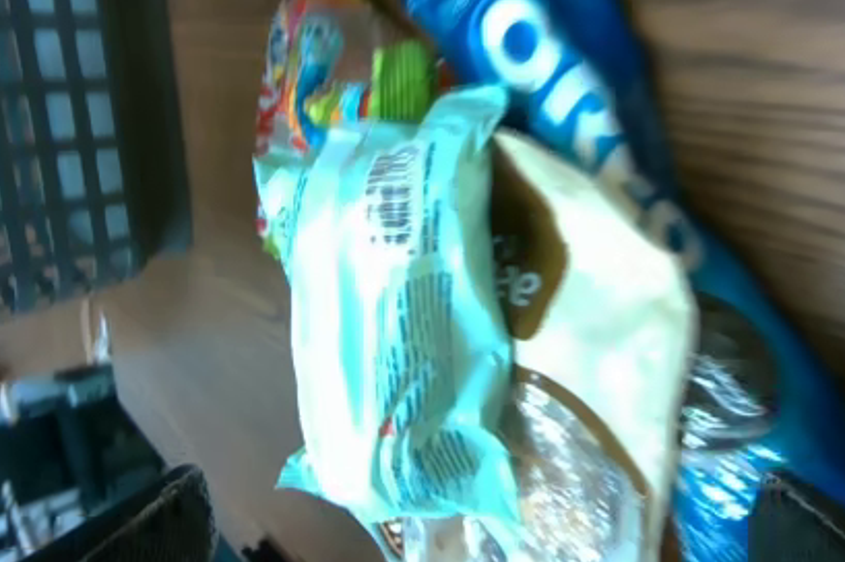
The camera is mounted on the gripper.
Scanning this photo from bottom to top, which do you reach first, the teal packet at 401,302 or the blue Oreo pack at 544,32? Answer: the teal packet
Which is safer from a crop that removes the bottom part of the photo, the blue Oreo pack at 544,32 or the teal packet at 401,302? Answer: the blue Oreo pack
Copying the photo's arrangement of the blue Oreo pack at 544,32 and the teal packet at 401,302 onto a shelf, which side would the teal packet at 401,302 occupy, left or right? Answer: left
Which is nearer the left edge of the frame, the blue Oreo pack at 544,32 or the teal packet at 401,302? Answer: the teal packet
